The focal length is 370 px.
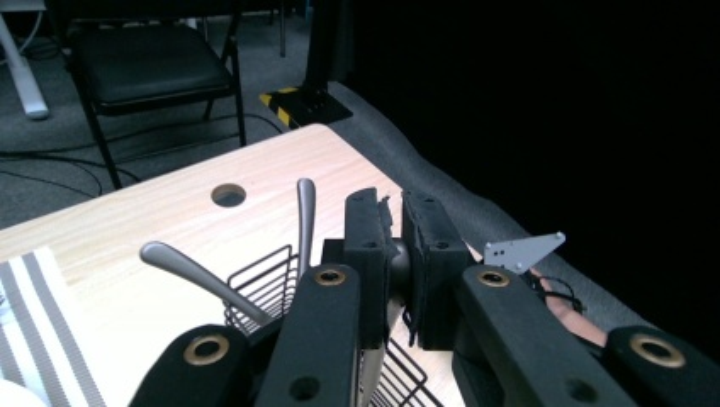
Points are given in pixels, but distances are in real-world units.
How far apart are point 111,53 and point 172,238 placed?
93.5cm

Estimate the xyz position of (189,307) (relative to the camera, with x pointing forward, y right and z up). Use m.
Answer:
(0.419, -0.195, -0.119)

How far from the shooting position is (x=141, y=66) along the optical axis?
3.535 feet

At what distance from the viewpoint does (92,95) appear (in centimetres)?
98.8

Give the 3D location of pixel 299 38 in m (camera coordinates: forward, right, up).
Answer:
(2.376, -0.391, 1.073)

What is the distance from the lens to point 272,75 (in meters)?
2.00

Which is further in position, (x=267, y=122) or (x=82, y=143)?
(x=267, y=122)

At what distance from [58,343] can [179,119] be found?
1392 mm

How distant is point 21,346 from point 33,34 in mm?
1985

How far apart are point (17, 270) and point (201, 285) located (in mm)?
291

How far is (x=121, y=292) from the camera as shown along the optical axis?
414 millimetres

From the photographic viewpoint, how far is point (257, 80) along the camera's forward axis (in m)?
1.94

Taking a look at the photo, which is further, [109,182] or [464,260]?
[109,182]

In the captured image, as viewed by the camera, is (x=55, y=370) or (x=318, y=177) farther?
(x=318, y=177)

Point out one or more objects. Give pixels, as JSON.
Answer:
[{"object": "basket", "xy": [265, 273]}]

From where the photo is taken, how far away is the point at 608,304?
4.118ft

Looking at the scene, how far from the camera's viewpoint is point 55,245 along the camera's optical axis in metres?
0.44

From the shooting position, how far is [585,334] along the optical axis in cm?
39.6
